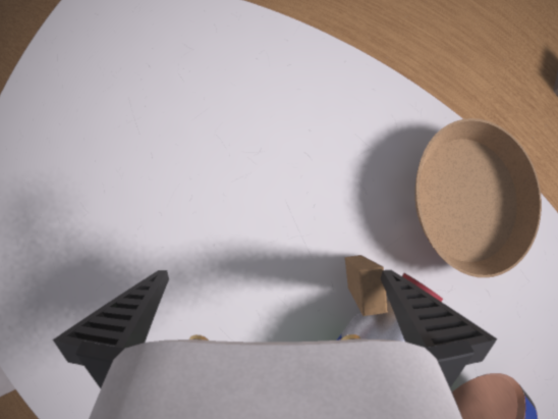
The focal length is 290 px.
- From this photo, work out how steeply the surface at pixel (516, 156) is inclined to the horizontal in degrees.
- 74 degrees
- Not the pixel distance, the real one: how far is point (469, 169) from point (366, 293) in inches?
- 5.1 inches
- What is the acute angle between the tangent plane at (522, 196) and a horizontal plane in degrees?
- 72 degrees
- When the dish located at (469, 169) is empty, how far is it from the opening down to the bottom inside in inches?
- 0.8 inches
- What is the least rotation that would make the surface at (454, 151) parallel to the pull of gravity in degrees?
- 90 degrees
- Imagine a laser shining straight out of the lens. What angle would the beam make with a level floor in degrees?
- 81 degrees
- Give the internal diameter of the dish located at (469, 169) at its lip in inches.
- 3.9 inches
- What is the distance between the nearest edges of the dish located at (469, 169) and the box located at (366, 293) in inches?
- 1.5 inches
